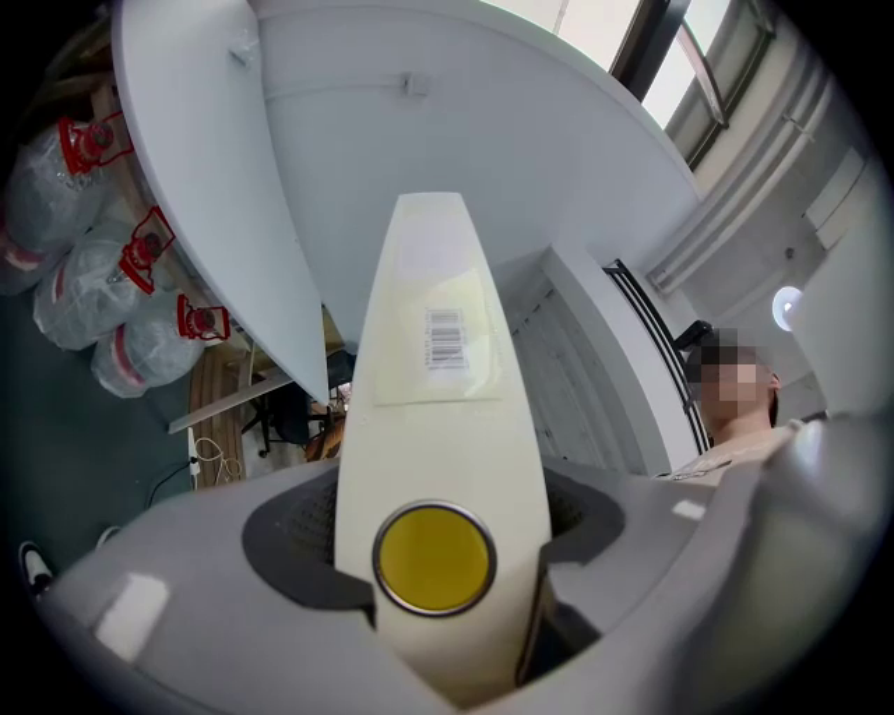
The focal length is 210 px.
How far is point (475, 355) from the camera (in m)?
0.105
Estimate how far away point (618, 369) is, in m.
1.220
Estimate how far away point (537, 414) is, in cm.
235.6
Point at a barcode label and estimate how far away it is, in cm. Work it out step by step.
Pixel: (444, 331)
Endpoints: (426, 341), (465, 341)
Size in pixels = 465 - 426 = 39 px
Real size ≈ 2.0 cm
Distance = focal length · real size / size in pixels = 210 · 2.0 / 39 = 10.8 cm
